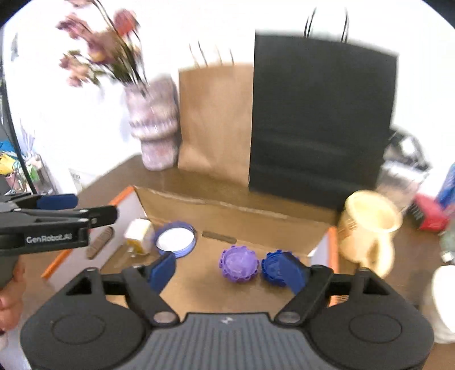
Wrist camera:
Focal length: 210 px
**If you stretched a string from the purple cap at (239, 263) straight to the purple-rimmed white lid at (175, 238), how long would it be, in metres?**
roughly 0.120 m

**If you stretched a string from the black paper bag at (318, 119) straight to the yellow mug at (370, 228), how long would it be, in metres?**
roughly 0.195 m

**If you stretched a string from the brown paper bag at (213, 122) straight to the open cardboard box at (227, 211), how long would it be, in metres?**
roughly 0.240 m

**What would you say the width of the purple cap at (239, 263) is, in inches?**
roughly 2.2 in

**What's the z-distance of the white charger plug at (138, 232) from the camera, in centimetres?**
roughly 30.5 cm

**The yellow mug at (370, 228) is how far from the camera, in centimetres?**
roughly 24.7 cm

